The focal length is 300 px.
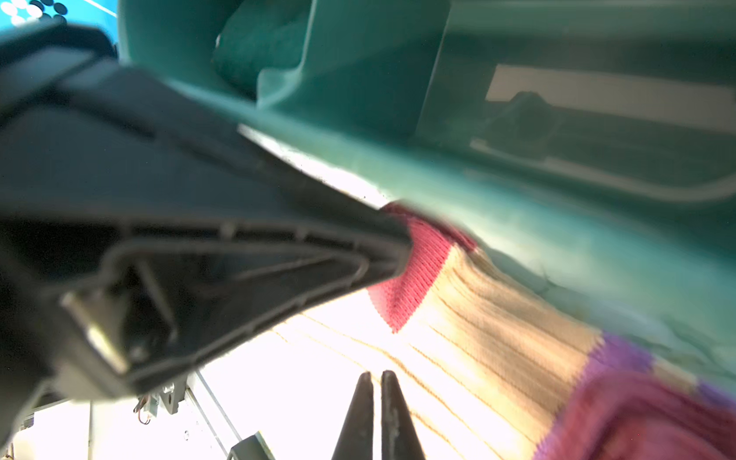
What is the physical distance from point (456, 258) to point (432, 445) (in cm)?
7.7

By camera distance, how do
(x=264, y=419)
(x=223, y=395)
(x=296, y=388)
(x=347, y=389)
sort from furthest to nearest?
(x=223, y=395) > (x=264, y=419) > (x=296, y=388) > (x=347, y=389)

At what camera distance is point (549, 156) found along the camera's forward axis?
0.339 ft

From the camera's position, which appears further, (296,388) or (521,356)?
(296,388)

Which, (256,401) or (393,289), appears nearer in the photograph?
(393,289)

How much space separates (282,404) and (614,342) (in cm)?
19.9

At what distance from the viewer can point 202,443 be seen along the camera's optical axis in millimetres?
290

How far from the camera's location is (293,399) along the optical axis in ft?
0.673

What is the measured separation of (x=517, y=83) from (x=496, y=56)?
0.045 ft

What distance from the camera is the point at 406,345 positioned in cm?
13.4

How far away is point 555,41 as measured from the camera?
0.100 meters

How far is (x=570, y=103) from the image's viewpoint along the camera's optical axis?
0.323ft

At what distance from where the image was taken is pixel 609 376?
9.4 centimetres

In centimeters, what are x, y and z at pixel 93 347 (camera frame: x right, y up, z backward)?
(-5.5, -2.2, -6.1)

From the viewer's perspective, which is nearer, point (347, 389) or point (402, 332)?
point (402, 332)

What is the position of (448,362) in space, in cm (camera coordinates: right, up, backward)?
(3.3, -5.1, -12.2)

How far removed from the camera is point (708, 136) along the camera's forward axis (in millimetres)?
79

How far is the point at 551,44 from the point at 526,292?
0.084 metres

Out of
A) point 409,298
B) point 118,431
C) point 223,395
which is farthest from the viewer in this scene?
point 118,431

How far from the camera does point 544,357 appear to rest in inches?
4.22

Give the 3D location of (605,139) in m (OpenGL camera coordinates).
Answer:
(0.077, 0.028, -0.093)

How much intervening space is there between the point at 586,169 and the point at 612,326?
0.161 feet
